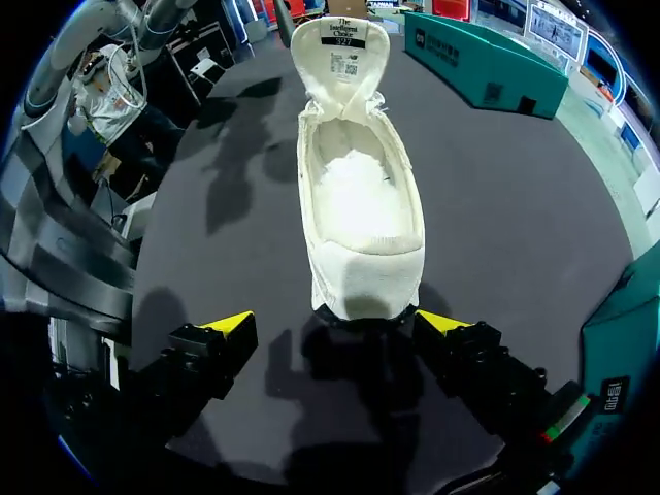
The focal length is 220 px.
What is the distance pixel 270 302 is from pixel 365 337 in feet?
0.308

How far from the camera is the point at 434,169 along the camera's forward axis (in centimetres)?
23.8

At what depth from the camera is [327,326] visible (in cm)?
18.1

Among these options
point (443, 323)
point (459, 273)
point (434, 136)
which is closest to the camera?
point (443, 323)

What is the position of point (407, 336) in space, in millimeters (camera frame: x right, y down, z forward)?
(63, 86, 167)

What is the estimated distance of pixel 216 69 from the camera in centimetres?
136.5

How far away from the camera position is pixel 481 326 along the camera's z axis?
71 millimetres

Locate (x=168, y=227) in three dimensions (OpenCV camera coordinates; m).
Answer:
(-0.254, -0.015, 0.264)

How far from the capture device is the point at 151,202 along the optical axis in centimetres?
63.2

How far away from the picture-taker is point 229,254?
22.7 cm

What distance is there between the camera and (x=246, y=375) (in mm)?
167

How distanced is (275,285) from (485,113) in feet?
1.433

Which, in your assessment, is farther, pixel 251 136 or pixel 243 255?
pixel 251 136

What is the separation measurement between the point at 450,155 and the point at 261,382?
339 mm

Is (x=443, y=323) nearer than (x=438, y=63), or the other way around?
(x=443, y=323)

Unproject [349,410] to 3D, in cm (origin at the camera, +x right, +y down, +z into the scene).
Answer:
(1.2, 15.0, 14.4)

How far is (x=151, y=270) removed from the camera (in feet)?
0.773

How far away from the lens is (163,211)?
0.283 meters

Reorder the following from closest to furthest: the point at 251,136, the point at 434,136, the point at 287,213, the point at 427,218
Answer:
the point at 427,218, the point at 287,213, the point at 434,136, the point at 251,136

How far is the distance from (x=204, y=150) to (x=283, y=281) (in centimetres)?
31.1

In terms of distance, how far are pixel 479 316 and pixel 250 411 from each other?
0.775 ft

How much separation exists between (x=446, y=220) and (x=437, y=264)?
51 millimetres

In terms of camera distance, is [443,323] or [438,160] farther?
[438,160]
